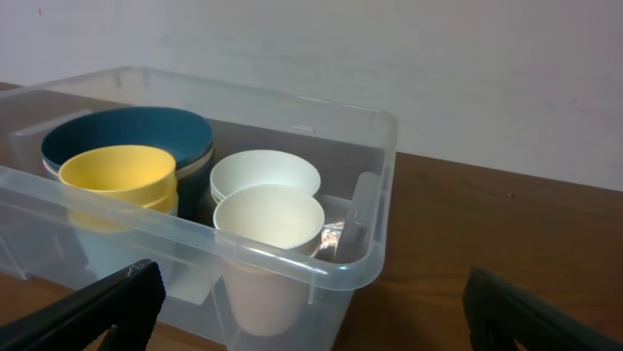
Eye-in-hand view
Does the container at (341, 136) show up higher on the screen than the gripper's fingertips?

Yes.

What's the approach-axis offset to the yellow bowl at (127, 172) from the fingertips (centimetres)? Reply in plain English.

16.0 centimetres more.

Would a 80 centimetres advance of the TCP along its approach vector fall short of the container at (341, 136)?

No.

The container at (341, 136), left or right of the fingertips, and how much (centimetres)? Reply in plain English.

Something like 3.8 centimetres right.

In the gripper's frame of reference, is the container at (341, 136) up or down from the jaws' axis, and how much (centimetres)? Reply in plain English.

Go 5.0 centimetres down.

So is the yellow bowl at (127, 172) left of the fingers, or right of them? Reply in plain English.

left

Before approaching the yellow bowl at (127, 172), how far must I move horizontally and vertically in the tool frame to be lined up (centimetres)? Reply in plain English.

Shift 14.9 centimetres left and 3.3 centimetres down.

